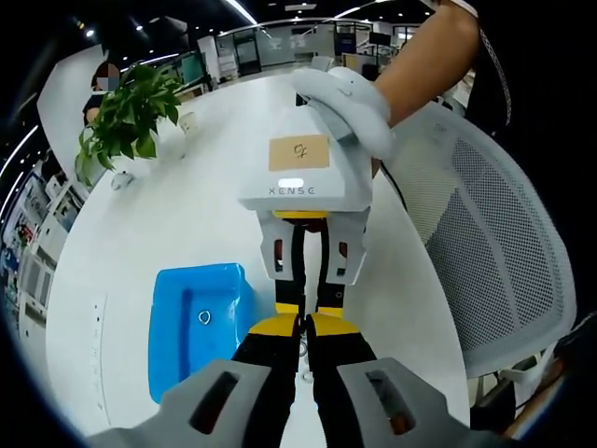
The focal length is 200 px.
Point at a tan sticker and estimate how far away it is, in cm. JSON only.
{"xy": [305, 151], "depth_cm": 7.8}
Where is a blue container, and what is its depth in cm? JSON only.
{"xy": [203, 305], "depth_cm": 21.6}
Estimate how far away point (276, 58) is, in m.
4.126
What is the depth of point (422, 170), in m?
0.314
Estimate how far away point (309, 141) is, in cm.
7.8
